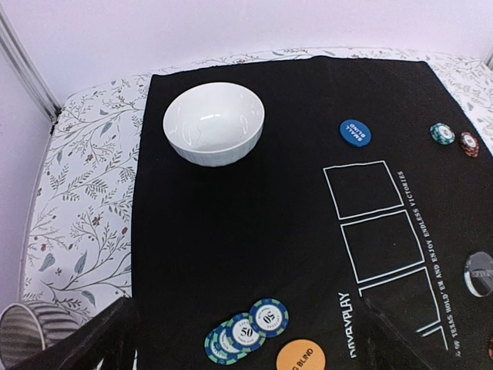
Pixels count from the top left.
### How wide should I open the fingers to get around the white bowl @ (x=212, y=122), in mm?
117 millimetres

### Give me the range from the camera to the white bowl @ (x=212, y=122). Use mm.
341 millimetres

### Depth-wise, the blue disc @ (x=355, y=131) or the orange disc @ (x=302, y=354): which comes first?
The orange disc

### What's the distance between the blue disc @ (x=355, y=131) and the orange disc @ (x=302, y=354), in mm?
298 millimetres

